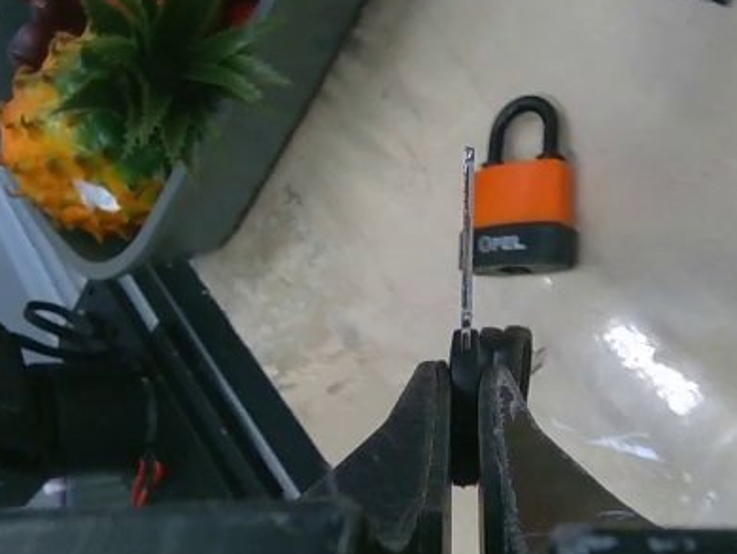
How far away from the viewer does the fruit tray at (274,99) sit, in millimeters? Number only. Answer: 363
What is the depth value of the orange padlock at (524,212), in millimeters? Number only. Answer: 276
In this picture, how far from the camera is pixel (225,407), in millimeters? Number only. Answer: 424
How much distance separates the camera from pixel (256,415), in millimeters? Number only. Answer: 406
